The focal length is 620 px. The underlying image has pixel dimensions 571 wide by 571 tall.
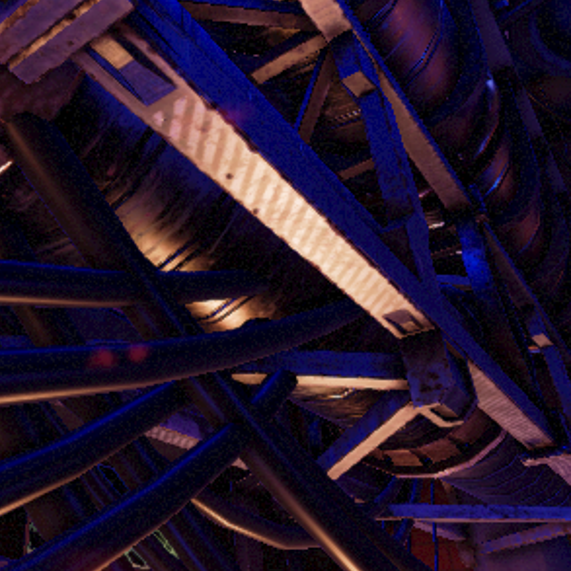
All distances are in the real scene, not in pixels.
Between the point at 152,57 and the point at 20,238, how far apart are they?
1048 millimetres

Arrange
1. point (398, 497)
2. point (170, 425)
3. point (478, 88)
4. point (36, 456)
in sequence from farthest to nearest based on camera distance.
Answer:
1. point (398, 497)
2. point (478, 88)
3. point (170, 425)
4. point (36, 456)

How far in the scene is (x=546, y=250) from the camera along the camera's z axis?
8678 mm

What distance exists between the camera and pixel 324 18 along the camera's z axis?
4.07m

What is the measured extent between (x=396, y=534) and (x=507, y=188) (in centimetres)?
377

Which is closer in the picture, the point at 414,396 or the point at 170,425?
the point at 414,396

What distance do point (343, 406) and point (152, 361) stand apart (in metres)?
2.89

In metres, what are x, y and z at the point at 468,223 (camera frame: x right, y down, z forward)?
(1.58, -0.59, 6.11)

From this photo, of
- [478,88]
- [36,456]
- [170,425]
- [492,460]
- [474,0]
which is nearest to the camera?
[36,456]

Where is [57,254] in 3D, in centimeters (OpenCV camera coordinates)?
(-95, -13, 245)

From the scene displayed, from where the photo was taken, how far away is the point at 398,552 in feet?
12.9

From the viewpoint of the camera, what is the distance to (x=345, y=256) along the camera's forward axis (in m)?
2.47

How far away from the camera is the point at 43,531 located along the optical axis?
1.78m

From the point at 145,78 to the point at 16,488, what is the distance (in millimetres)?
1121

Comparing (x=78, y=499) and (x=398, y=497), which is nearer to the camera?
(x=78, y=499)

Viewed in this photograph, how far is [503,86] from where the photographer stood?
7.73 meters

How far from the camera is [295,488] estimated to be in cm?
260

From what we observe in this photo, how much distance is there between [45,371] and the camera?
4.40 ft

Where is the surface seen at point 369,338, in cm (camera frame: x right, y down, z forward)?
(45, 30, 389)

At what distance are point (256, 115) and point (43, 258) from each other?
1.14 m

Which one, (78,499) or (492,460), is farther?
(492,460)

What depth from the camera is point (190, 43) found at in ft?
5.49

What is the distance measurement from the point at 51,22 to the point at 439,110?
4793 mm
